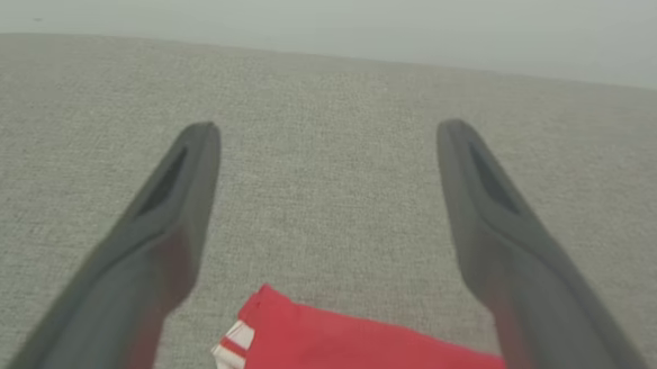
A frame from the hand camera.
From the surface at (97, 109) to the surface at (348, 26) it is 0.342 m.
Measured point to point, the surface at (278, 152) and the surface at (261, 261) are 0.087 m apart.
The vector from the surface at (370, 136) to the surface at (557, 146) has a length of 0.129 m.
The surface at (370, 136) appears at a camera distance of 0.362 m.
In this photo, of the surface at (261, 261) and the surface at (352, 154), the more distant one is the surface at (352, 154).
